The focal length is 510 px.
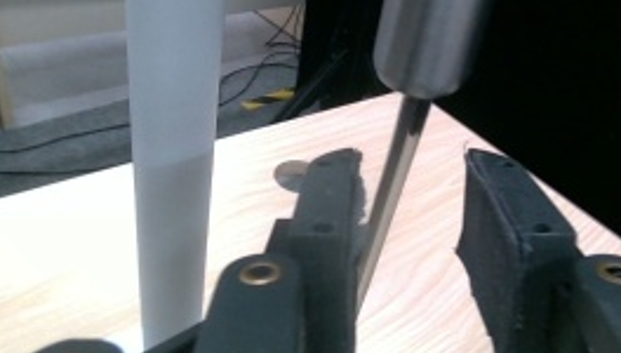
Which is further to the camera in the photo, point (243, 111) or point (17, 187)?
point (243, 111)

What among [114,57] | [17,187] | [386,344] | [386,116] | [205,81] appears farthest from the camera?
[114,57]

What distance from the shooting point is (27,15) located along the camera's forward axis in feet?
4.177

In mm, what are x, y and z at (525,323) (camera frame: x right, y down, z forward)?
(34, 23, 77)

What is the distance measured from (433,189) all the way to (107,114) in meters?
1.305

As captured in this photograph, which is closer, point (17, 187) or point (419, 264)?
point (419, 264)

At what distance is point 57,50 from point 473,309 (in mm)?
1645

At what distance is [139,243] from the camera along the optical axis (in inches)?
5.49

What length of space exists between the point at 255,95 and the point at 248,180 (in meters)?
1.343

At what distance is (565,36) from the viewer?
1064mm

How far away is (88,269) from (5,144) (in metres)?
1.214

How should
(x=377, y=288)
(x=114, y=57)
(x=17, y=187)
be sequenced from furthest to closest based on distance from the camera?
1. (x=114, y=57)
2. (x=17, y=187)
3. (x=377, y=288)

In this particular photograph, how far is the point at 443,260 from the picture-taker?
0.450 meters

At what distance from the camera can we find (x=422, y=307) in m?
0.408

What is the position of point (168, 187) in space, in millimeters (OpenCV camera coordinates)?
(-33, 2, 124)

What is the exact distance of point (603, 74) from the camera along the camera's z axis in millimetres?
1024

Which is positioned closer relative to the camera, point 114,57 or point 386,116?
point 386,116

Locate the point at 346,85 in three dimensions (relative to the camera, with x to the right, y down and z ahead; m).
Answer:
(0.117, -0.282, 1.576)

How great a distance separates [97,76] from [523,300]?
5.678 ft

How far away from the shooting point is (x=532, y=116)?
117.5 centimetres

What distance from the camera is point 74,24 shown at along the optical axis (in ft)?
4.451

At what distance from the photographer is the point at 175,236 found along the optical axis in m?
0.135

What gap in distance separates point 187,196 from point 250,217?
327 mm
